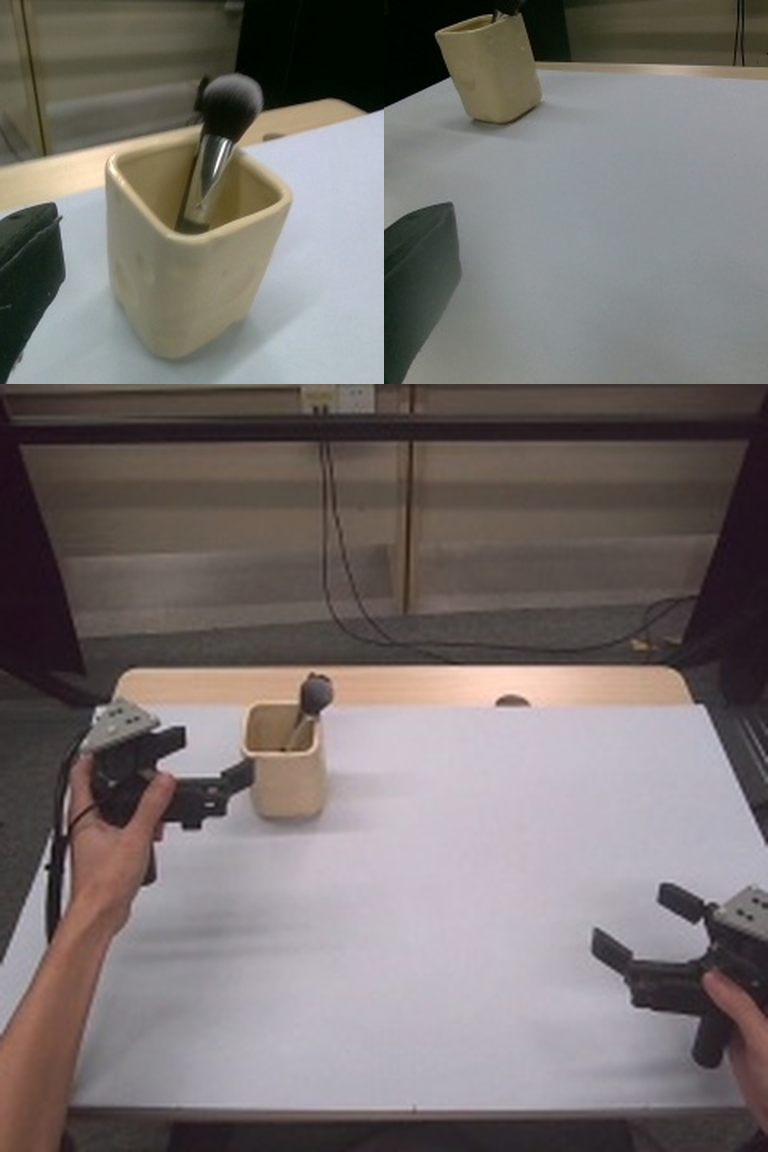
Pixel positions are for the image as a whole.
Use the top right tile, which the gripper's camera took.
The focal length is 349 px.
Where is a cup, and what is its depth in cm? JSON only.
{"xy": [492, 67], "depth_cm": 37.6}
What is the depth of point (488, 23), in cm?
42.8
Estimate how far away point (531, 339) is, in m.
0.18
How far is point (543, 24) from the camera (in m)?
1.28
